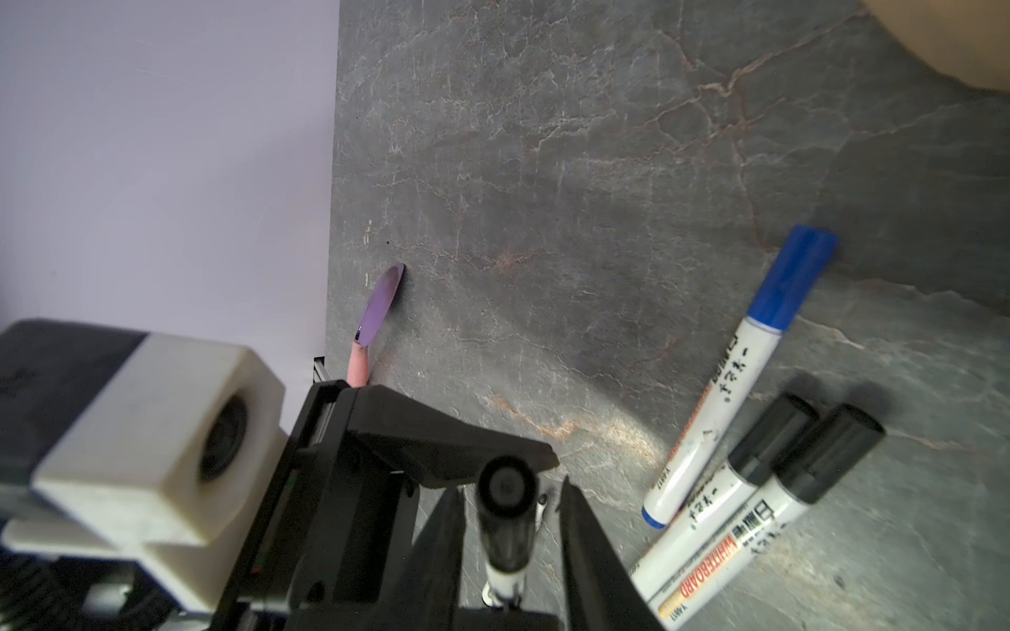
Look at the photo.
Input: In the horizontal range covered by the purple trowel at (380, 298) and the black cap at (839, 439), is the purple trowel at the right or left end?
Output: left
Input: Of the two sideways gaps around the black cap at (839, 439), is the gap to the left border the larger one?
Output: yes
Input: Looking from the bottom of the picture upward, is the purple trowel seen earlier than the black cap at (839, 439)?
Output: no
